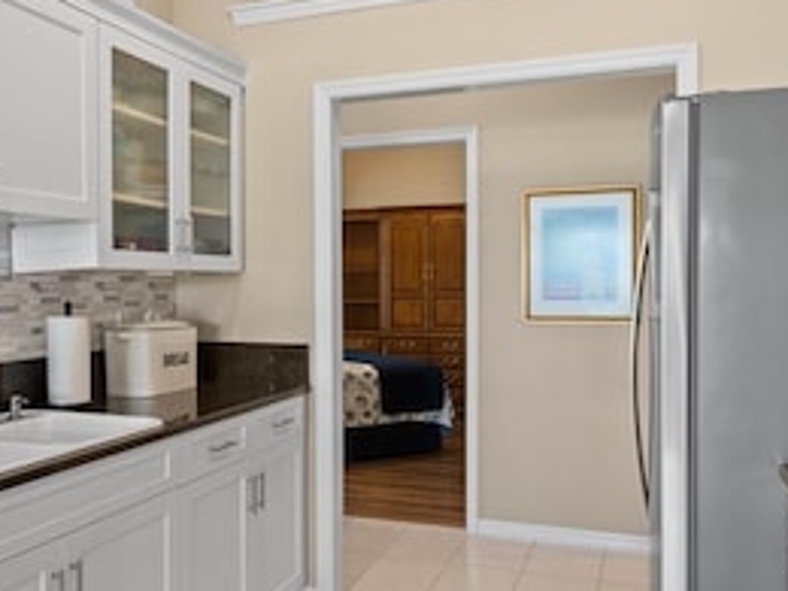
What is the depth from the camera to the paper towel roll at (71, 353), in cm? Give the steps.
Edges: (68, 311), (68, 407)
Physical size across the line of sight ≈ 32.1 cm
Size in pixels = 407 − 311 = 96 px
Focal length ≈ 810 px
Depth = focal length × physical size ÷ size in pixels = 810 × 32.1 ÷ 96 = 270.8 cm
